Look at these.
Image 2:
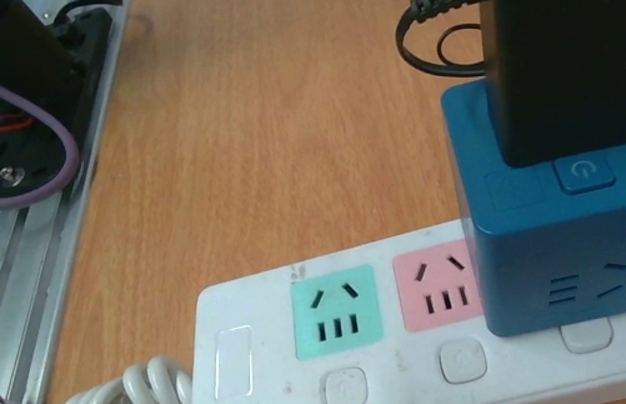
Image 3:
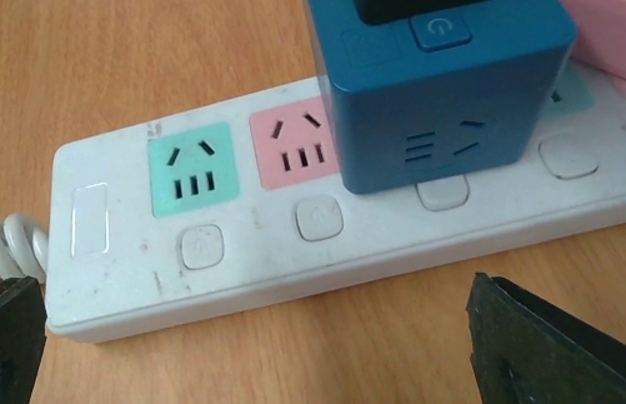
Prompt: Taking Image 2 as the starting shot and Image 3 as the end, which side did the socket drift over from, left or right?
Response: right

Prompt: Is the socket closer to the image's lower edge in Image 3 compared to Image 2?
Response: no

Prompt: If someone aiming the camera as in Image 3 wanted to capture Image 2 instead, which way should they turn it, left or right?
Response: left

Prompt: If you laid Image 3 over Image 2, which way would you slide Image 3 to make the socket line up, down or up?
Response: down

